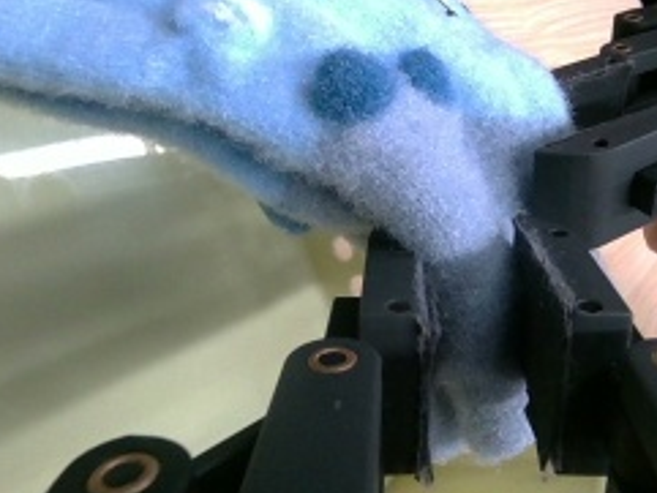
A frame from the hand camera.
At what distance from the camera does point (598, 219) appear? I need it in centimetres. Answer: 11.4cm.
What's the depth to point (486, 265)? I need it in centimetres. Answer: 9.2cm.
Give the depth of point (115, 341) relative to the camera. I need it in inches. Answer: 7.1in.
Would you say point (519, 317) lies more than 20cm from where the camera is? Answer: Nope.
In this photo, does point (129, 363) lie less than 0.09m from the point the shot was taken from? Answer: Nope.
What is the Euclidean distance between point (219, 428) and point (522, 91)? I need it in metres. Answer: 0.138m.
